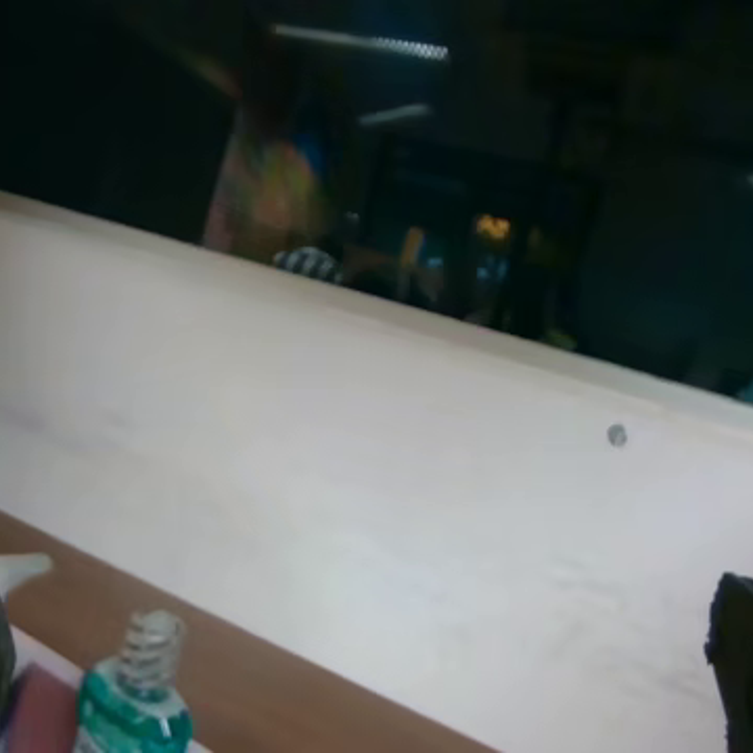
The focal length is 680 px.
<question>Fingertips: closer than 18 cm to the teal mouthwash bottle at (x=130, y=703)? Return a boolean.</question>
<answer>False</answer>
